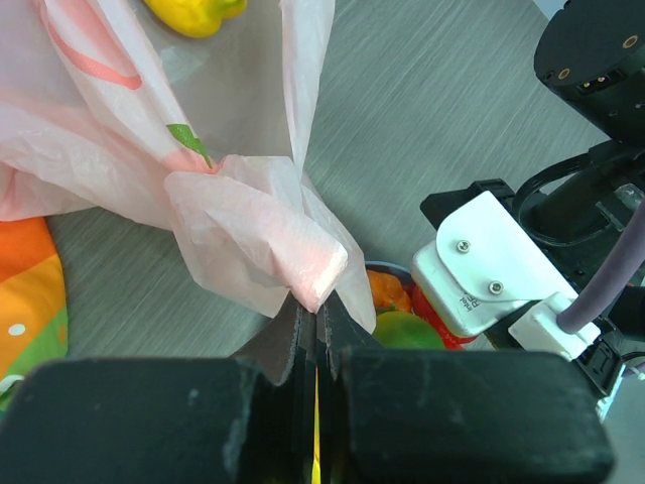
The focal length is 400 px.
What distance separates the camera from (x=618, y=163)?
0.178m

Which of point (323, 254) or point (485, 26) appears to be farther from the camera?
point (485, 26)

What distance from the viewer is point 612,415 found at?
49.1 centimetres

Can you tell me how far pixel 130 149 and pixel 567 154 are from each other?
19.83 inches

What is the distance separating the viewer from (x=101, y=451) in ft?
0.098

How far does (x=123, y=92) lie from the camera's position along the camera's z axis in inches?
7.48

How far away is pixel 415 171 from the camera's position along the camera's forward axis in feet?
1.367

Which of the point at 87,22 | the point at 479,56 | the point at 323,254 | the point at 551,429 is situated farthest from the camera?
the point at 479,56

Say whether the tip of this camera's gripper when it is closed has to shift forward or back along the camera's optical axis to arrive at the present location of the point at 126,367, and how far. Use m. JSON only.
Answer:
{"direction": "back", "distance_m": 0.115}

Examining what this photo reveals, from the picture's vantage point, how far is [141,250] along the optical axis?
0.321m

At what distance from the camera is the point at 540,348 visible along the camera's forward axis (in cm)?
13.8

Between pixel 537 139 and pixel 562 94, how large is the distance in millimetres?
387

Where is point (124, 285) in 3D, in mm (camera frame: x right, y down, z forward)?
(-159, 33, 315)

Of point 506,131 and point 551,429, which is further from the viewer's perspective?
point 506,131

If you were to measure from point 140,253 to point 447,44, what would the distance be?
0.392 m

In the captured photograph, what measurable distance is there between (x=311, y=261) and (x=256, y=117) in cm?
27.1

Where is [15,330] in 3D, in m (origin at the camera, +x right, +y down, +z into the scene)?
(-0.185, 0.052, 0.234)

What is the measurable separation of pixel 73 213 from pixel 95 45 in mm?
164

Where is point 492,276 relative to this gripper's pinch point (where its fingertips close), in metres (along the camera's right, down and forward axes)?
(0.068, -0.006, 0.001)

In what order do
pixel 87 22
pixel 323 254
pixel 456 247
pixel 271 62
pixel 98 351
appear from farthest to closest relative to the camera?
1. pixel 271 62
2. pixel 98 351
3. pixel 87 22
4. pixel 456 247
5. pixel 323 254

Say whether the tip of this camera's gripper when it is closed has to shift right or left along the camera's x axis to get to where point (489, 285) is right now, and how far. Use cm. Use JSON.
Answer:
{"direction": "right", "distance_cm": 6.6}

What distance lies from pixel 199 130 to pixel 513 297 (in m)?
0.292

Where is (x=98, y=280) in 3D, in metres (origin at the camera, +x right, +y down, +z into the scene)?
(-0.177, 0.029, 0.309)

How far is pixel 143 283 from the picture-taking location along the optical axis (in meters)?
0.320

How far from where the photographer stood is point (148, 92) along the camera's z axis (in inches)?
7.50

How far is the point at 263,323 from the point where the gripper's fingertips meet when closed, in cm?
21.3

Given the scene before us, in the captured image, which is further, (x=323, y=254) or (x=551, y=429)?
(x=323, y=254)
